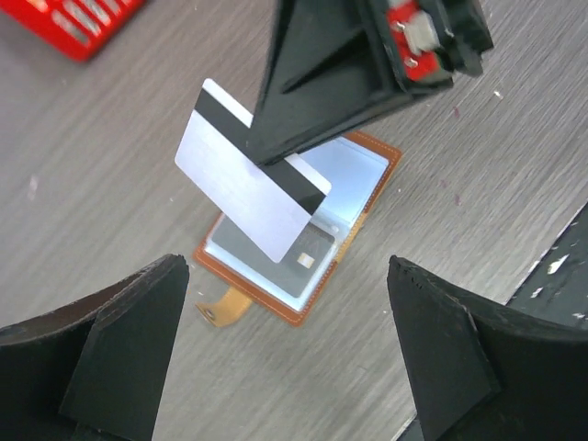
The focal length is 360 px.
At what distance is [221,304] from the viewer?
27.9cm

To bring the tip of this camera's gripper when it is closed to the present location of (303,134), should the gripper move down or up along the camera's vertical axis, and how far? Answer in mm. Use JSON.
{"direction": "up", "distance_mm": 53}

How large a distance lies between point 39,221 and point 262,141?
0.919 feet

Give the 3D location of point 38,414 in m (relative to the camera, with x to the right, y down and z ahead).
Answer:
(-0.045, 0.034, 0.063)

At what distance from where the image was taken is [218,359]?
0.27 m

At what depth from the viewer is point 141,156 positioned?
12.79 inches

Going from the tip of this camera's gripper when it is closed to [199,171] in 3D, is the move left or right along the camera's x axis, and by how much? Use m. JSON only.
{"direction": "left", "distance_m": 0.048}

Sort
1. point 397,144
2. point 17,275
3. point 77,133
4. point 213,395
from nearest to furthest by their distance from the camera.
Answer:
point 213,395
point 397,144
point 17,275
point 77,133

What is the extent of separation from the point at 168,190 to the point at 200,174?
0.13 metres

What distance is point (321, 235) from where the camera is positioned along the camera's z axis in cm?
27.0

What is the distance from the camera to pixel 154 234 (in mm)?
304

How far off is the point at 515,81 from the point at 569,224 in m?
0.12

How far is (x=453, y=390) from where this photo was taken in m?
0.09

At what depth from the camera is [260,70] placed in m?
0.33

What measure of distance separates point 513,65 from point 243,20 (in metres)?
0.24

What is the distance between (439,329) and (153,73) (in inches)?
13.69

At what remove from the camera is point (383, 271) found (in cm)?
26.6

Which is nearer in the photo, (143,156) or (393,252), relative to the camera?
(393,252)

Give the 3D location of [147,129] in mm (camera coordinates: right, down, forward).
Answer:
(-136, -86, 331)

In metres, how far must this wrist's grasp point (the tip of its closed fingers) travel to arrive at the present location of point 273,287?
0.12

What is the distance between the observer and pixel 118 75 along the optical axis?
351 mm

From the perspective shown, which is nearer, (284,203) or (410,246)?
(284,203)

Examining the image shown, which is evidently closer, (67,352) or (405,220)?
(67,352)

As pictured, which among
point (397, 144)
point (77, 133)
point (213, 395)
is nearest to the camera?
point (213, 395)

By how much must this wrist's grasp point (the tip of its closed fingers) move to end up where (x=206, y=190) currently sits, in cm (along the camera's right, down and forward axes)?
(-4.5, -3.5, 4.6)

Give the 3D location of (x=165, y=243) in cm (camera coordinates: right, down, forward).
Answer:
(-10.8, 1.8, 30.0)

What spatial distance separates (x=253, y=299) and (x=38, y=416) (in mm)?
212
